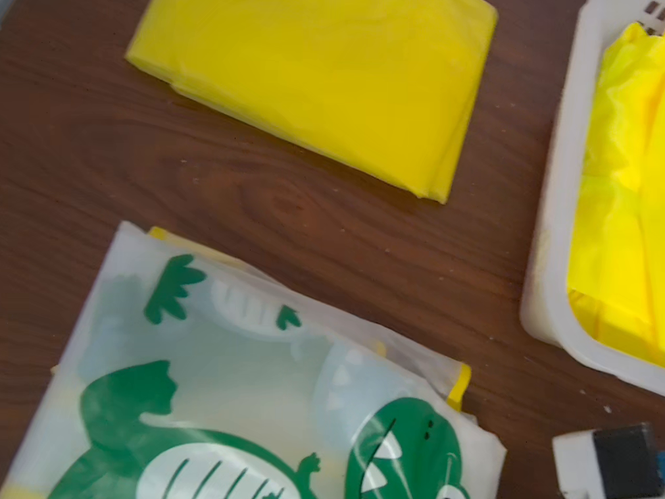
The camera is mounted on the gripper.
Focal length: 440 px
direct distance point (227, 455)–point (120, 141) (m) = 0.197
point (227, 455) or point (261, 16) farther away = point (261, 16)
point (118, 43) camera range (m) = 0.337
point (83, 258) distance to camera (m) = 0.295
farther from lens, point (136, 352) or point (120, 141) = point (120, 141)
distance between point (83, 258) and point (118, 43) (m) = 0.136
